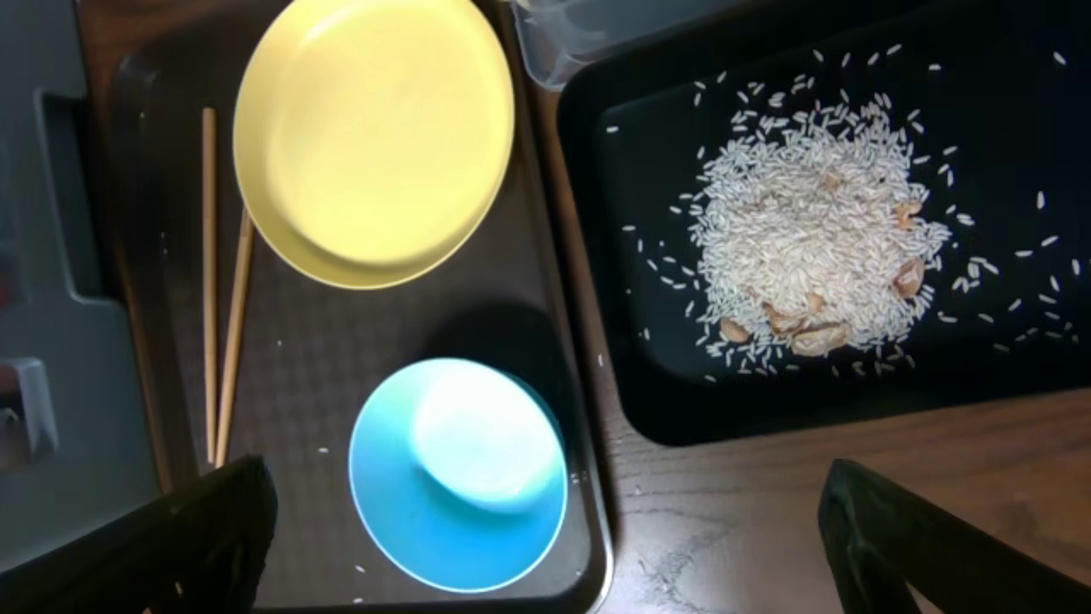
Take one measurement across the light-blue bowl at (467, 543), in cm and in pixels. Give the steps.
Actual span ~ 11.6 cm
Edge pixels: (350, 475), (565, 475)
Span in the image = 565 - 350 = 215 px
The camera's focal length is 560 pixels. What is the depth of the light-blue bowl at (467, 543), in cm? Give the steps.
Depth = focal length * actual span / span in the image = 560 * 11.6 / 215 = 30.2 cm
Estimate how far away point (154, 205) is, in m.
0.388
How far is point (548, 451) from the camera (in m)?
0.310
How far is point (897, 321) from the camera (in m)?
0.262
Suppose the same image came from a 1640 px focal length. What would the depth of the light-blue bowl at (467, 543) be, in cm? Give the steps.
Depth = focal length * actual span / span in the image = 1640 * 11.6 / 215 = 88.5 cm
